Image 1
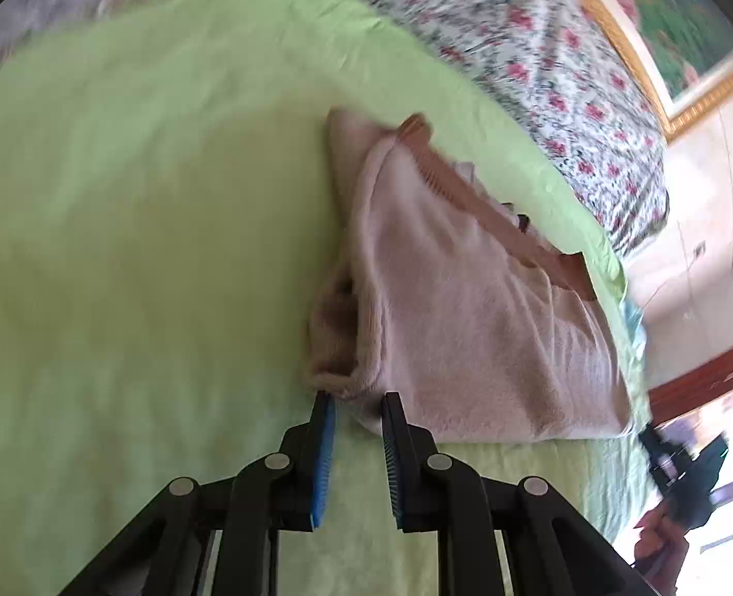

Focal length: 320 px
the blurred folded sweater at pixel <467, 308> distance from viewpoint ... 20.5 cm
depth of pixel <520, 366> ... 21.5 cm
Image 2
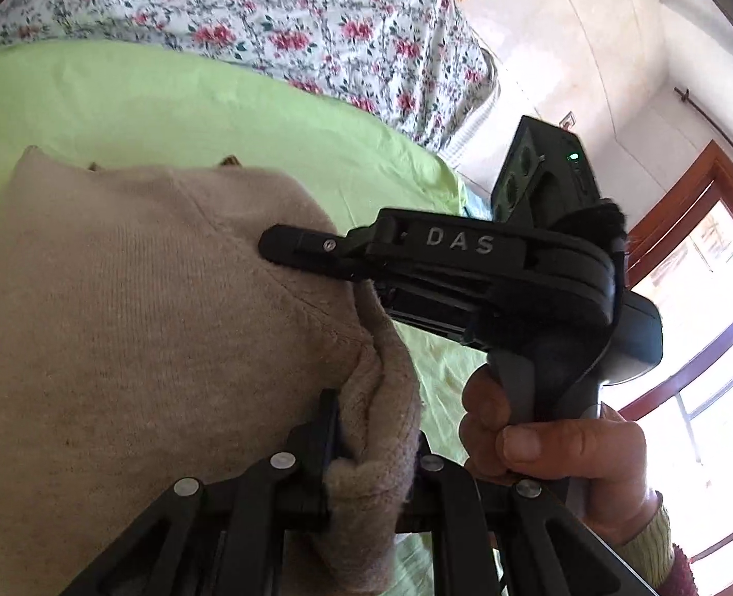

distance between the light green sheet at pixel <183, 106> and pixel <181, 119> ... 2.3 cm
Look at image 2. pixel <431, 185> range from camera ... 56.5 cm
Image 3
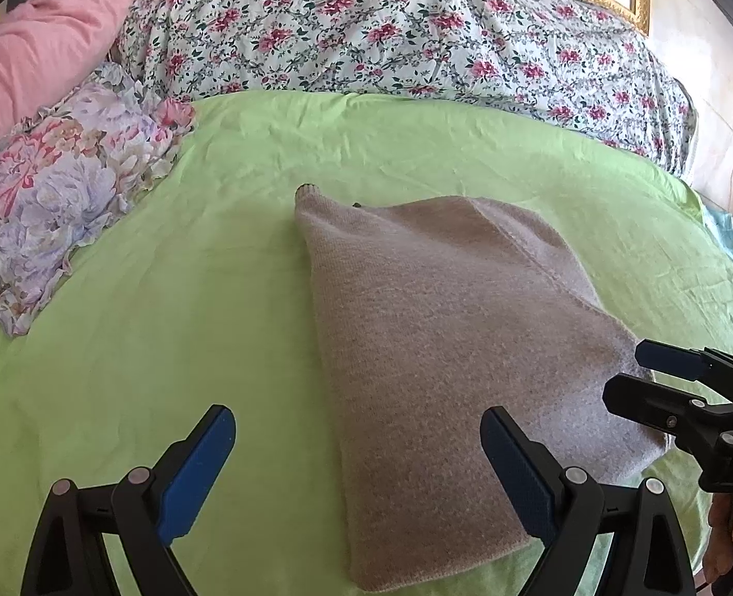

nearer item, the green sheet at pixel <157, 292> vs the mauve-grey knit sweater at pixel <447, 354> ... the mauve-grey knit sweater
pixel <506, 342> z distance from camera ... 16.9 cm
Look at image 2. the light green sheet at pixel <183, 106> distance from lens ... 26.4 cm
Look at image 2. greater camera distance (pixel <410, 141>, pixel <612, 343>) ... pixel <410, 141>
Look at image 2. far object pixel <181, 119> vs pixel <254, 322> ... pixel <181, 119>
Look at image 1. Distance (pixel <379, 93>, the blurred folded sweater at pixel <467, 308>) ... 29.8 cm
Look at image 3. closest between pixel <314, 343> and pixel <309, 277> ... pixel <314, 343>
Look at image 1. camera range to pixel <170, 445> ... 9.7 cm
